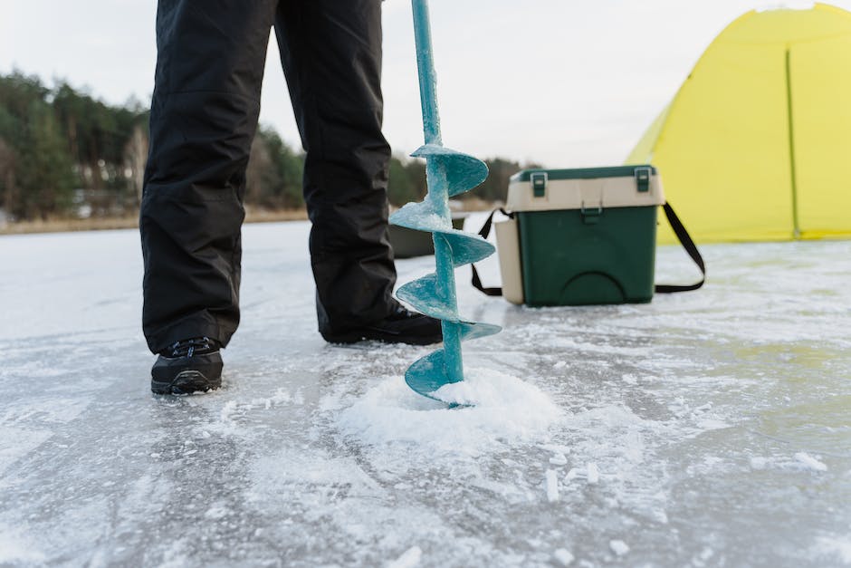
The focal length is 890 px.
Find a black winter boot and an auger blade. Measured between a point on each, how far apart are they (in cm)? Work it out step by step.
Black winter boot: at (395, 330), depth ≈ 180.6 cm
Auger blade: at (455, 168), depth ≈ 133.2 cm
Difference across the image ≈ 28.9 cm
Depth difference = 180.6 - 133.2 = 47.4 cm
Total distance = √(difference across the image² + depth difference²) = √(28.9² + 47.4²) = 55.5 cm
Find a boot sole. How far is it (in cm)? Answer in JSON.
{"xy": [381, 339], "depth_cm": 182.7}
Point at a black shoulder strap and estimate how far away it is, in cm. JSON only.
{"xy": [658, 288], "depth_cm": 230.3}
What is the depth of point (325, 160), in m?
1.75
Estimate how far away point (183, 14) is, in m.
1.45
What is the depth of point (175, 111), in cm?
147.2
